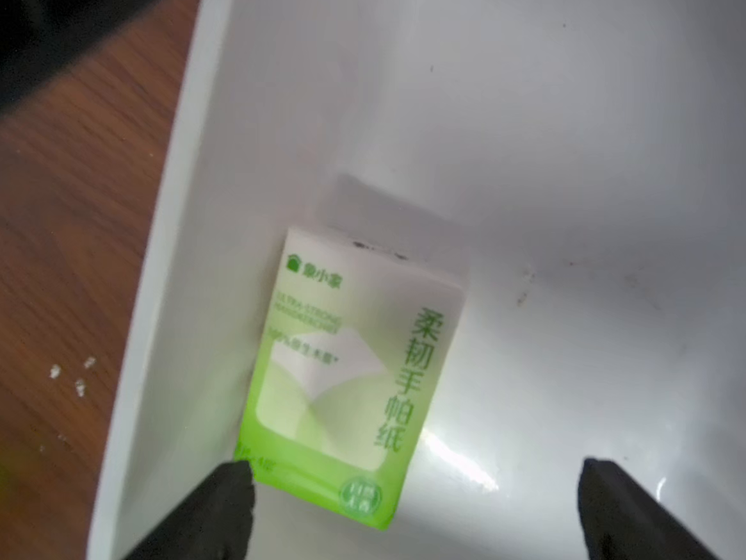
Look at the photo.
How far must you still advance to be level with the white box located at (629, 88) (mm)? Answer in JSON.
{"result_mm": 76}
Across and up/down, how far is the white box located at (629, 88) from where the TCP is pointing (mm)? Answer in JSON. Count right and down as positive.
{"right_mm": 66, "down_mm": -68}
